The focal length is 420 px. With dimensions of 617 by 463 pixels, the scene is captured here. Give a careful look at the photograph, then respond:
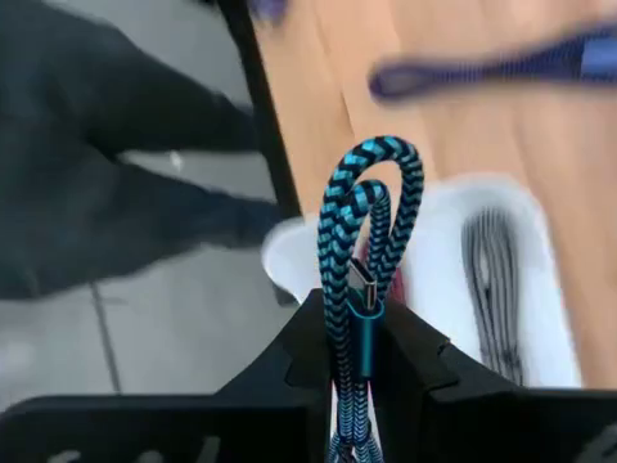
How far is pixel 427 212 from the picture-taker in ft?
0.828

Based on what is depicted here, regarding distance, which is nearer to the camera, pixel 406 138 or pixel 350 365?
pixel 350 365

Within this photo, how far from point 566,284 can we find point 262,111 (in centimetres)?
23.1

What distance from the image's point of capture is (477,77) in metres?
0.230

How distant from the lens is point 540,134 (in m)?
0.218

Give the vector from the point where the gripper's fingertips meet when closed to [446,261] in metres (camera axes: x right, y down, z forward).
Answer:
(0.072, -0.001, 0.140)

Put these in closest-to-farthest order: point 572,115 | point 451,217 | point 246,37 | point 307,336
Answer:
point 307,336, point 572,115, point 451,217, point 246,37

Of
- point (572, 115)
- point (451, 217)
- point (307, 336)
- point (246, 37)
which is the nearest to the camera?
point (307, 336)

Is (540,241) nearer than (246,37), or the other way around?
(540,241)

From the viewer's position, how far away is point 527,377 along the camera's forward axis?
22.9 cm

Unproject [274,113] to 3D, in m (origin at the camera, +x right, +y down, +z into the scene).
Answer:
(-0.025, -0.087, 0.309)

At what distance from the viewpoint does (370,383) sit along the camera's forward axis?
90 millimetres

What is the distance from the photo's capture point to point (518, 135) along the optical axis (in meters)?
0.224

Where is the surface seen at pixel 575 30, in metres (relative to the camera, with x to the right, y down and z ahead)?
(0.134, -0.101, 0.206)

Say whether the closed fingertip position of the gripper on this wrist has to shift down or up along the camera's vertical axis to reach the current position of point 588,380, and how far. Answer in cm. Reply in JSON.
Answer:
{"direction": "down", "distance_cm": 6.0}

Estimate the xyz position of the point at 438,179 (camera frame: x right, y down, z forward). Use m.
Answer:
(0.079, -0.031, 0.249)

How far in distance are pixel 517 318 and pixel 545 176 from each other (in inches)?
3.11

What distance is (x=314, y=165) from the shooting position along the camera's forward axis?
297 millimetres

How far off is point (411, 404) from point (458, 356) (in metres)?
0.011

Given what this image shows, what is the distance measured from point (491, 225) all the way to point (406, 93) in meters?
0.094

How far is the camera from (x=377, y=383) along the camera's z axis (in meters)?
0.087

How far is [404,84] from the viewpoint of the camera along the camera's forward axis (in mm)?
255

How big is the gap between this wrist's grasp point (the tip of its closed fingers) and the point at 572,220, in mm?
166

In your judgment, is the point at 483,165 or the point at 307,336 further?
the point at 483,165

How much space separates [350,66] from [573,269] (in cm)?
18.1

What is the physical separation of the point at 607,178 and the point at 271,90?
8.67 inches

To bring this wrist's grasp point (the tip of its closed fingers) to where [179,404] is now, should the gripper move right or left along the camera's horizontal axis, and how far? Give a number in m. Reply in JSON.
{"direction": "left", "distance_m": 0.022}
